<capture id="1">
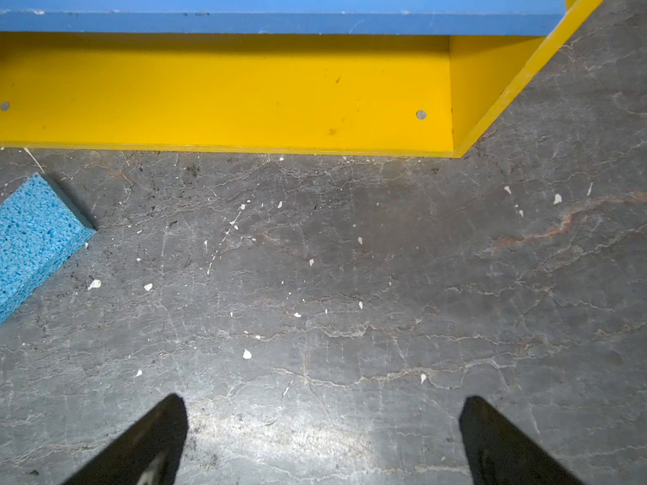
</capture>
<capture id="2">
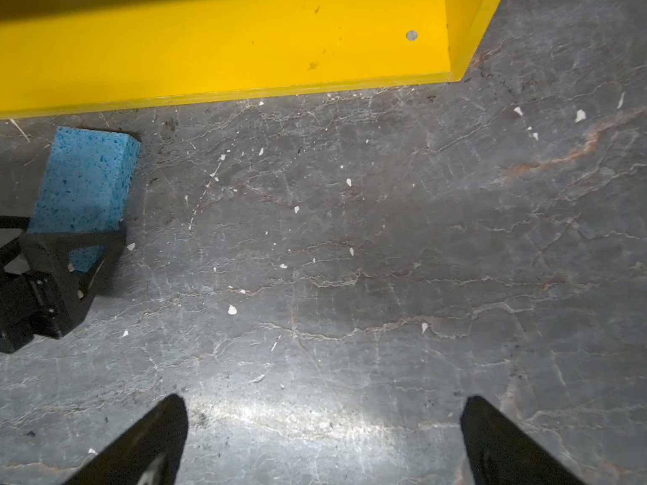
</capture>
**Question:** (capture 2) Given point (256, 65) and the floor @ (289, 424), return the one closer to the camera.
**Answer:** The floor @ (289, 424).

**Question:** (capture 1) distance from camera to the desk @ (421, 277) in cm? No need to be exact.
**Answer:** Roughly 26 cm.

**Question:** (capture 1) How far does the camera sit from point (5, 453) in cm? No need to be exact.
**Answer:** Roughly 25 cm.

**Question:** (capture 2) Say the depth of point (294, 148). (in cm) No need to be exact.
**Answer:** Roughly 26 cm.

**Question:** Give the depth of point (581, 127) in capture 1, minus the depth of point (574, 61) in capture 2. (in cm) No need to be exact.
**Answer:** 5 cm.

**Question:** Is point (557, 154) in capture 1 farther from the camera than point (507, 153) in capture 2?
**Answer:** Yes.

